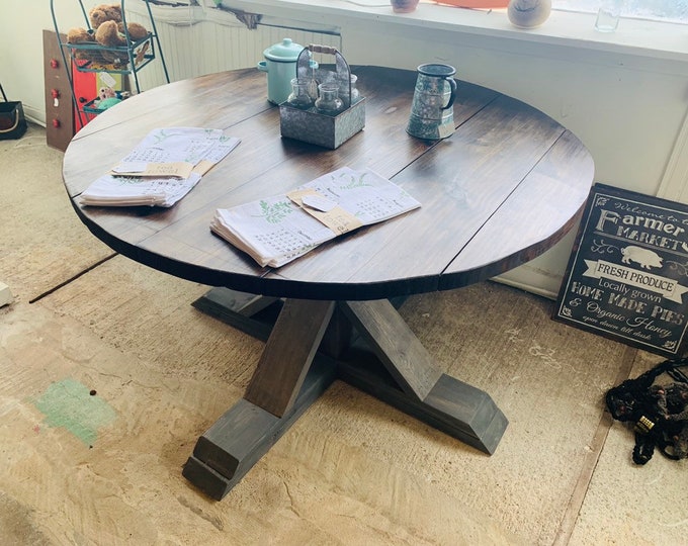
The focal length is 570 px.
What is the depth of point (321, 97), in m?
1.42
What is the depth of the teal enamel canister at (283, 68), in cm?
159.6
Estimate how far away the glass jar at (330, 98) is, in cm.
138.7
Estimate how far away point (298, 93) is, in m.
1.41
